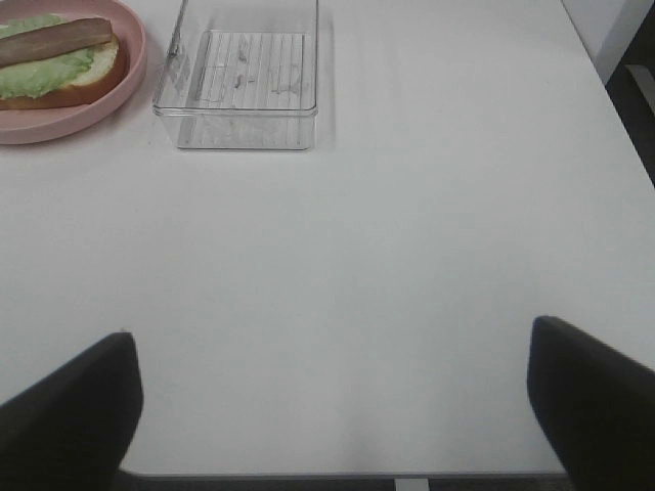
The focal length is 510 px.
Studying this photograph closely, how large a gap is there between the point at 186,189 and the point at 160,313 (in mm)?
111

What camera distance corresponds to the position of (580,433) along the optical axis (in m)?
0.101

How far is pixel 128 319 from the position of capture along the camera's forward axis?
0.356 metres

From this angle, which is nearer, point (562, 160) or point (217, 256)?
point (217, 256)

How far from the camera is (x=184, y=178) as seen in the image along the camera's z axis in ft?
1.407

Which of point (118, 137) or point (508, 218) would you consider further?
point (118, 137)

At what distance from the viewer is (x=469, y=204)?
0.418 meters

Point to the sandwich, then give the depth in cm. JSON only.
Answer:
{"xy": [56, 59], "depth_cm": 47.0}

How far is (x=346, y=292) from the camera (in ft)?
1.213

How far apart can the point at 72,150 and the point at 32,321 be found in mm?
159

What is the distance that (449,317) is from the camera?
1.179 feet

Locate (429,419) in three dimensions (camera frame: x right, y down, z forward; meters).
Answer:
(0.063, 0.120, 0.321)

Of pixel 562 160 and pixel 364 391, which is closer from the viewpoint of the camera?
pixel 364 391

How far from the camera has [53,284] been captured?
370mm

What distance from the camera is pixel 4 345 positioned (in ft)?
1.128

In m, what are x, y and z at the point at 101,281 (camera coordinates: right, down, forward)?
(-0.163, 0.039, 0.372)

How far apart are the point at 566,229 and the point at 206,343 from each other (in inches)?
11.23
